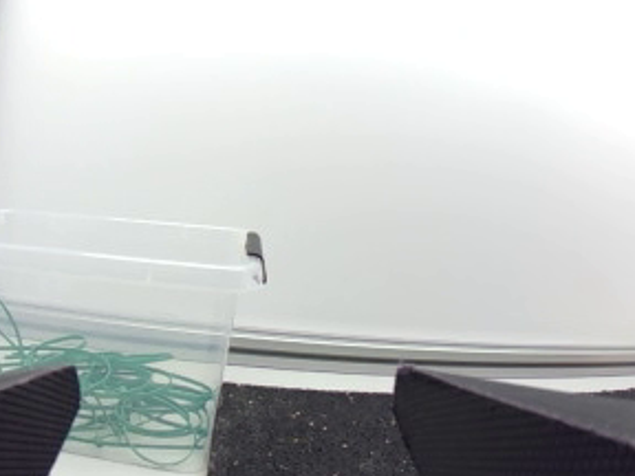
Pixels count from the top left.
<question>Find which of the surface at (508, 265) and the surface at (47, 62) lies farther from the camera.
(a) the surface at (47, 62) (b) the surface at (508, 265)</question>
<answer>(b) the surface at (508, 265)</answer>
<question>How far is the surface at (439, 128) from me, looking through this camera?
(a) 0.115 meters (b) 0.202 meters (c) 0.358 meters (d) 0.632 meters</question>
<answer>(d) 0.632 meters</answer>
<question>Check whether the distance from the camera to the surface at (36, 133) exceeds 0.3 meters.
(a) Yes (b) No</question>
<answer>(a) Yes</answer>
